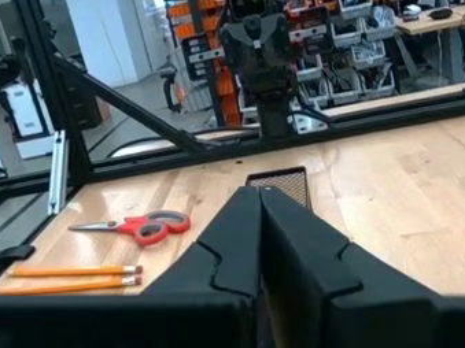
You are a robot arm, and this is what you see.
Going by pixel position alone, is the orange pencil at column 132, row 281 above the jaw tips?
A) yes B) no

B

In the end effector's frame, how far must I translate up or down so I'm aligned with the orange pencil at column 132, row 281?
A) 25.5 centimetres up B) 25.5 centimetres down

B

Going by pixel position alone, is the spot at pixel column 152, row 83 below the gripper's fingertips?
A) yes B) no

B

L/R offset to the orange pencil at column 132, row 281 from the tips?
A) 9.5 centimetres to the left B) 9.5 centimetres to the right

A

